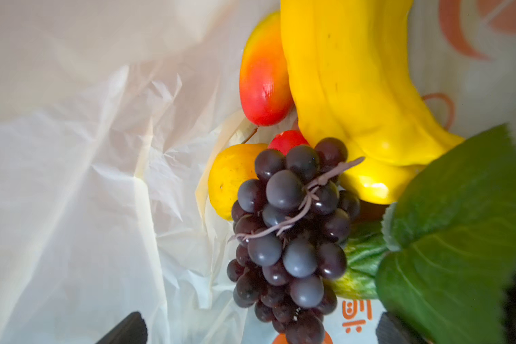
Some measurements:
Which way and how far, on each of its three axes, should the hand travel to reach the grapes at (295,245)?
right: 17 millimeters, up: 11 millimeters, forward: 33 millimeters
How far apart sideways are the gripper tips and the green patterned fruit at (363,263), and in what direction?
right: 61 millimeters
How far forward of the tool tip is the green patterned fruit at (363,263), along the tool axis?
roughly 44 millimeters
